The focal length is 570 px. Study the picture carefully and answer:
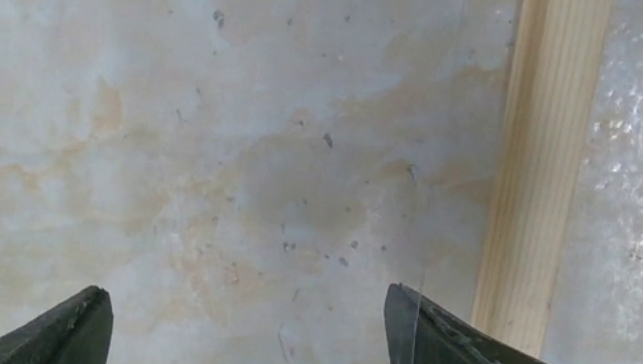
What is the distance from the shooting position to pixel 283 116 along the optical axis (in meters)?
0.199

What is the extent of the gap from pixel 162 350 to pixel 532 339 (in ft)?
0.465

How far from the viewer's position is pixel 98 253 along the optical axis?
0.229 m

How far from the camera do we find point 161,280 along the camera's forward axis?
223 millimetres

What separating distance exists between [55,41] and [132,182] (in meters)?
0.063

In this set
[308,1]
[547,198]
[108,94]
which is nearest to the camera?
[547,198]

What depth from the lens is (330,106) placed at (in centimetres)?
19.4

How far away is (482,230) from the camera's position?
7.39 inches

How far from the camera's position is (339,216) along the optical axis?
0.200 metres

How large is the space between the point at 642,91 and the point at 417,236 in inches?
2.99

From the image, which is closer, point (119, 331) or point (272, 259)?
point (272, 259)

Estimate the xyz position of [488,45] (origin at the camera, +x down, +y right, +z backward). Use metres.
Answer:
(-0.040, 0.049, -0.179)

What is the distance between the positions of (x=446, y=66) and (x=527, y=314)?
8.0 cm

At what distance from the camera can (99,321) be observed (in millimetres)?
132

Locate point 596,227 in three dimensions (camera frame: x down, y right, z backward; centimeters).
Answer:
(1.4, 8.2, -17.9)

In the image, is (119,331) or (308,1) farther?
(119,331)

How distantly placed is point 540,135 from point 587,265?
0.046 m

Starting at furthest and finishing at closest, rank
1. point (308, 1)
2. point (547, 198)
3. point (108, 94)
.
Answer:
point (108, 94), point (308, 1), point (547, 198)

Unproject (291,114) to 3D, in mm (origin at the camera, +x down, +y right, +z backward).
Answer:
(-23, -11, -198)

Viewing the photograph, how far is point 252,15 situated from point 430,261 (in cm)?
10.2

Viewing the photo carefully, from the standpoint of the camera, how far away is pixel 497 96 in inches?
7.10

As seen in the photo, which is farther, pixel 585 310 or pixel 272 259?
pixel 272 259

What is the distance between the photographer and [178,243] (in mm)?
218
